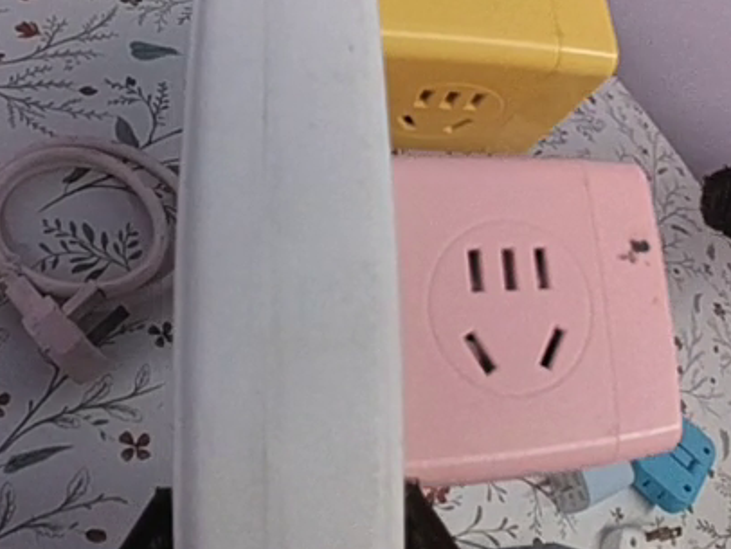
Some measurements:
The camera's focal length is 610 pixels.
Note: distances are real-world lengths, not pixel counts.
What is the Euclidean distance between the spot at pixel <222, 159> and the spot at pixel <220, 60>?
1.6 cm.

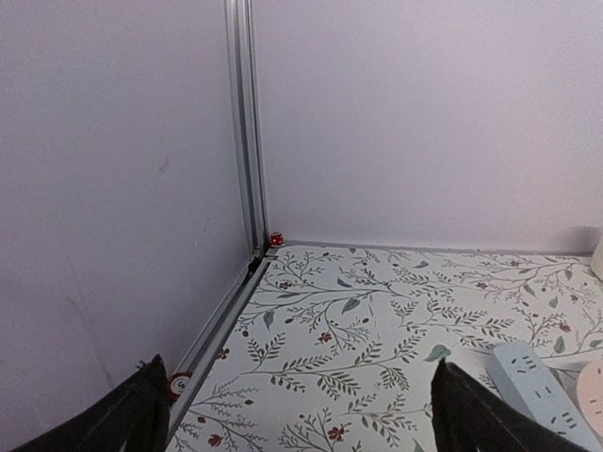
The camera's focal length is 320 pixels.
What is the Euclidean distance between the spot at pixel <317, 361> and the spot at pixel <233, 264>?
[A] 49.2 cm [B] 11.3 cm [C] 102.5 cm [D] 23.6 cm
D

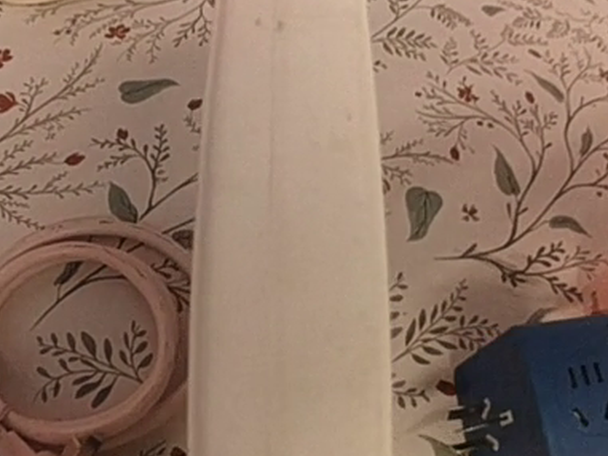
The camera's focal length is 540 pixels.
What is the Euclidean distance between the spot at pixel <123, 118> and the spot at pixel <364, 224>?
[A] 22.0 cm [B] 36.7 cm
A

